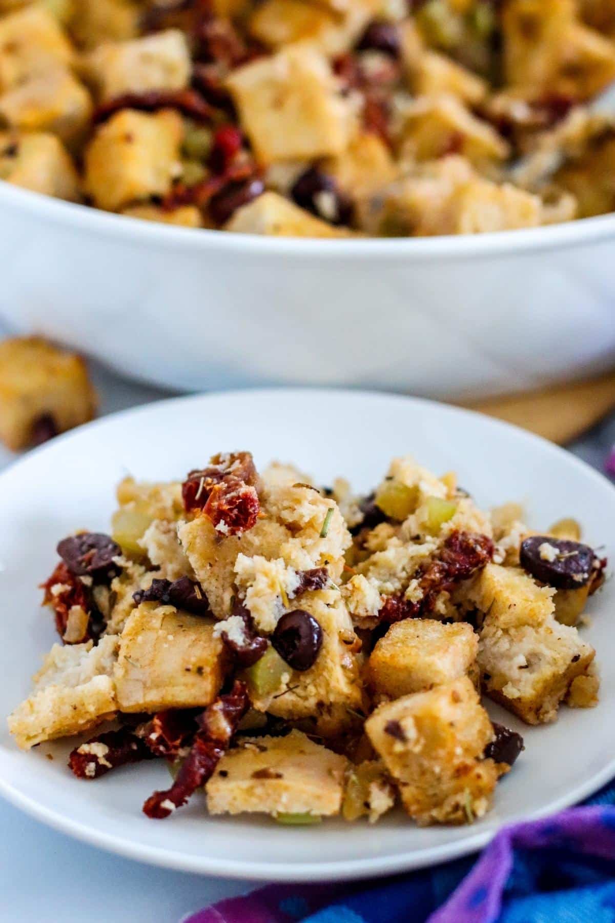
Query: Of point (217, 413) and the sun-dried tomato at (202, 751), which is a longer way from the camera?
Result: Point (217, 413) is the more distant one.
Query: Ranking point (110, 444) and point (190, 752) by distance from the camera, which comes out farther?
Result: Point (110, 444), by depth.
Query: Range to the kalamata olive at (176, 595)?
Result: The camera is 0.363 meters from the kalamata olive at (176, 595).
